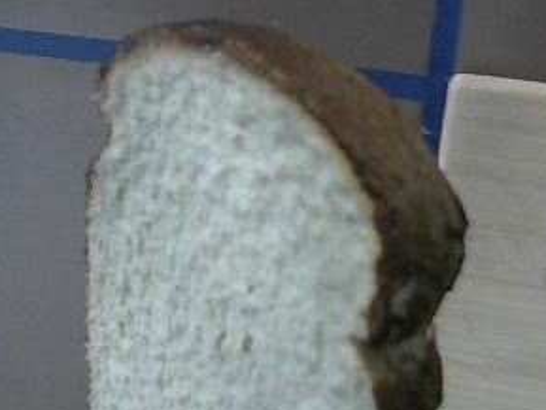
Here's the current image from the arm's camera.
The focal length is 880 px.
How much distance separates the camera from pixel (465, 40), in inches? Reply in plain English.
The distance from the camera to pixel (465, 40) is 12.6 inches.

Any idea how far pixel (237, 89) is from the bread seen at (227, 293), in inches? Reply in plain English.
A straight line from pixel (237, 89) to the bread seen at (227, 293) would be 1.4 inches long.

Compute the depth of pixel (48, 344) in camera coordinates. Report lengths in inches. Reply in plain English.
Pixel (48, 344) has a depth from the camera of 15.6 inches.

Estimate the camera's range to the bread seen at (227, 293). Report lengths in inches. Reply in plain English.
The depth of the bread seen at (227, 293) is 5.9 inches.

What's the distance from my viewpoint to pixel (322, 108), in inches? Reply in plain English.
From the lens, pixel (322, 108) is about 5.1 inches away.

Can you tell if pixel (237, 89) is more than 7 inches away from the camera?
no

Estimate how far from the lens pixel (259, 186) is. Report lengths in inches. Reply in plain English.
The z-distance from the camera to pixel (259, 186) is 5.4 inches.

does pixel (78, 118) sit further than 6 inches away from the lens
yes

